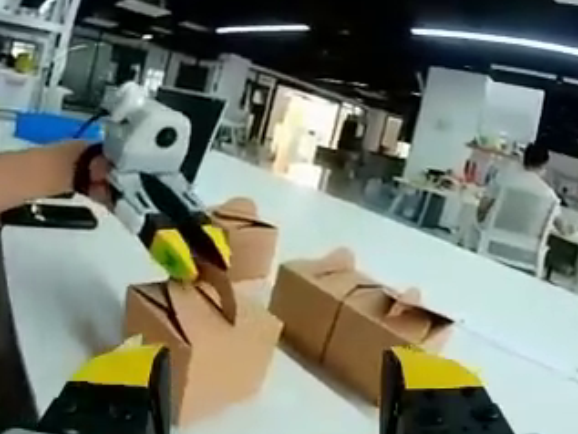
How far back from the lens is the white bench at pixel (562,416)?

0.34 m

Give me the range from the camera to point (95,82).

5.09 m

Which object, point (336,82) or point (290,237), has more distance to the camera?

point (336,82)

Can you tell how far point (544,316) is from the camera?

0.66 m

